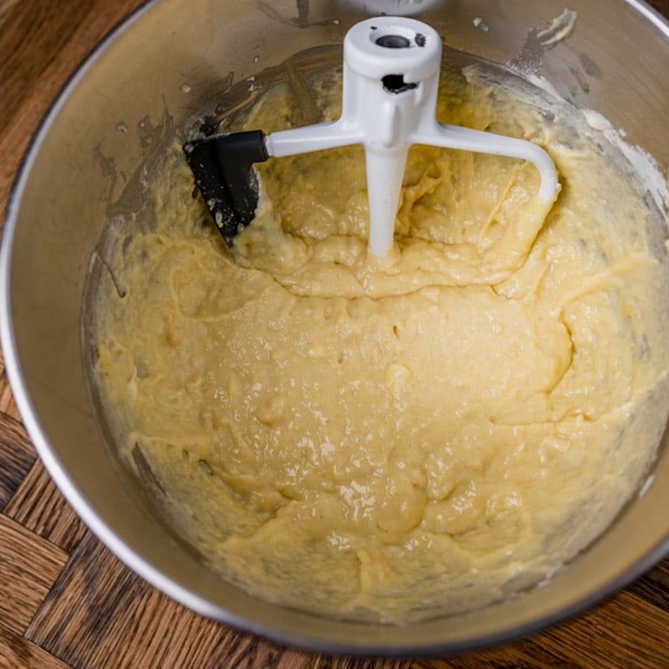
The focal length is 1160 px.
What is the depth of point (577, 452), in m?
0.348
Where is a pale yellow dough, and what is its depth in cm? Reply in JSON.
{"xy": [395, 365], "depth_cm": 36.5}
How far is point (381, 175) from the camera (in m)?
0.344
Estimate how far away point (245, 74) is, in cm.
35.8
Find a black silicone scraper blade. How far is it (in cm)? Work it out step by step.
Position in the image: (227, 177)
Endpoints: (226, 134), (231, 244)
Size in pixels = sqrt((231 - 226)**2 + (244 - 134)**2) = 110 px
Real size ~ 3.4 cm
Distance from the camera = focal length * real size / size in pixels = 1160 * 3.4 / 110 = 35.9 cm
